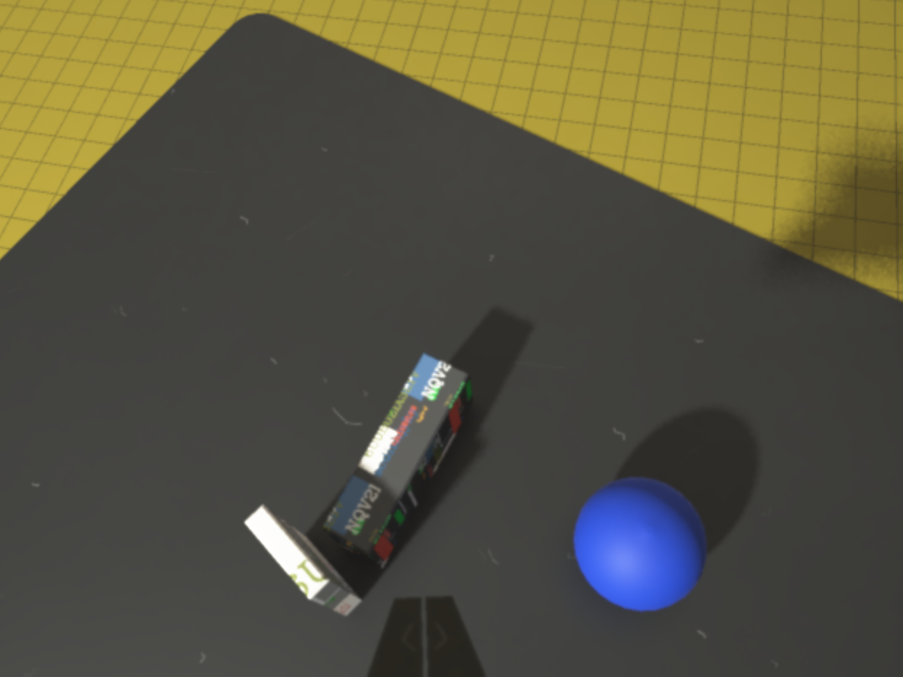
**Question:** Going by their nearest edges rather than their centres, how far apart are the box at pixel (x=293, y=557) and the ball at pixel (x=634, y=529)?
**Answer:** 0.07 m

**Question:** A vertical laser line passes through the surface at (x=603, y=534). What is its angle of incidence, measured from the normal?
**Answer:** 40°

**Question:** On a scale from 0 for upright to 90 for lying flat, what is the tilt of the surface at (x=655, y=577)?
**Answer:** 50°

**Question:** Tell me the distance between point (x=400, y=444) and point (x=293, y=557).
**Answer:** 0.05 m

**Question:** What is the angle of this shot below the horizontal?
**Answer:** 65°

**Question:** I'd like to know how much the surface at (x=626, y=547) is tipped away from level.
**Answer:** 24°

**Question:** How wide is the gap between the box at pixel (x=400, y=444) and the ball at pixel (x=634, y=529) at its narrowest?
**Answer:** 0.05 m

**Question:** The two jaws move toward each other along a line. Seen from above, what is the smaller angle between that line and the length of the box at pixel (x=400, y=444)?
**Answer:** 59°

